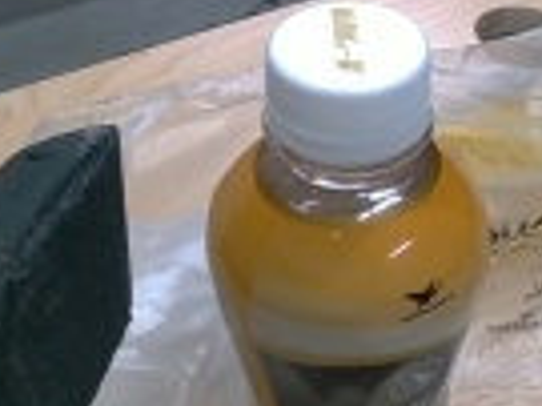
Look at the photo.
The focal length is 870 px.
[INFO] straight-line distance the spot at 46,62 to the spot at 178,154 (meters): 1.270
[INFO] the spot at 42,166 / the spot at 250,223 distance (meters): 0.082
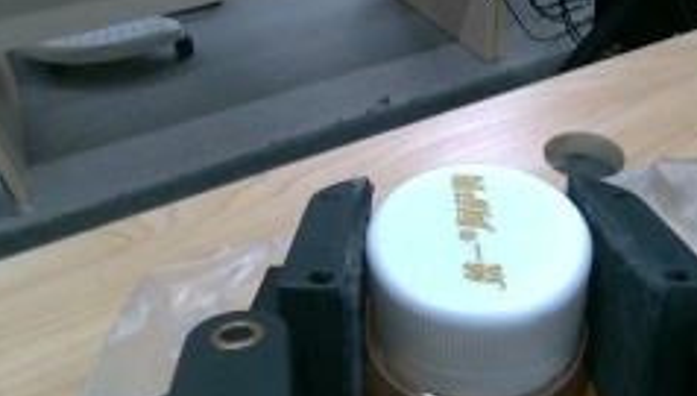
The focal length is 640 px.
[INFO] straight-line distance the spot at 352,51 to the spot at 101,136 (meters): 0.684
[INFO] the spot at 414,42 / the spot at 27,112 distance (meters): 1.019
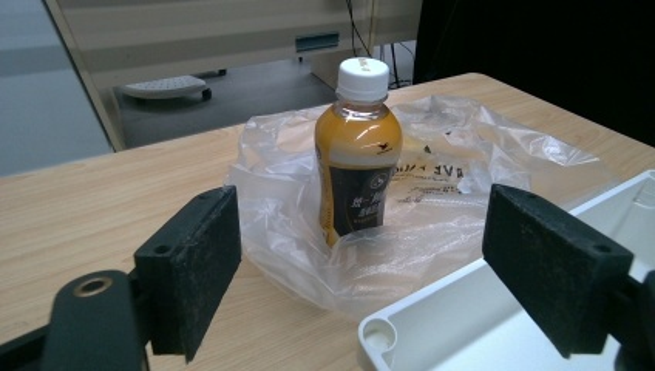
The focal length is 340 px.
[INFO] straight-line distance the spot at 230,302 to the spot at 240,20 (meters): 1.279
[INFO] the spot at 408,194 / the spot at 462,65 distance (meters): 1.373
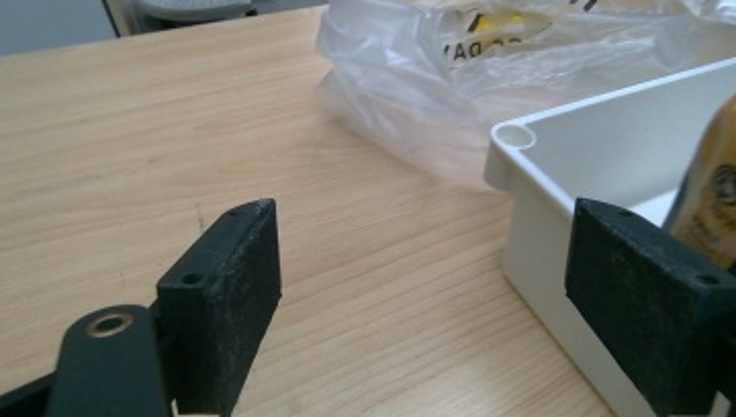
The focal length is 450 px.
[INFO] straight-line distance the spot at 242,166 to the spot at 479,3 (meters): 0.228
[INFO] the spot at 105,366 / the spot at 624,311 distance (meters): 0.086
